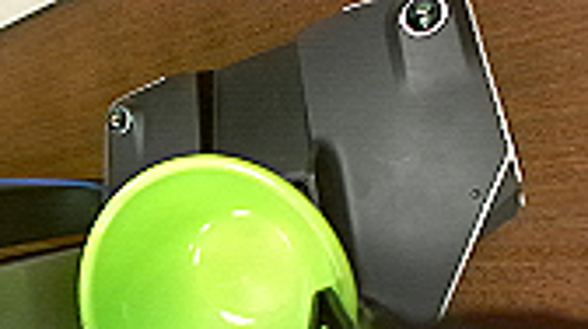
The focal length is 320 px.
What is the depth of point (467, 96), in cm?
37.5
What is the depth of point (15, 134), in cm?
107.7
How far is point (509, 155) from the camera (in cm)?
34.9
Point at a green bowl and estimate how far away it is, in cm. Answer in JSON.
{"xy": [215, 250], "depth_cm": 16.5}
